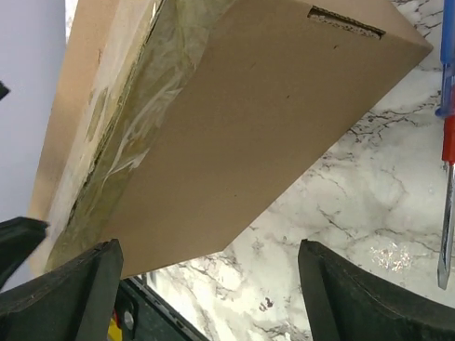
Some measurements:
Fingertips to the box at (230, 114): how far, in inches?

2.6 inches

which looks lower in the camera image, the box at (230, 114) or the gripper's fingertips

the gripper's fingertips

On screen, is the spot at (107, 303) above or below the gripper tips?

below

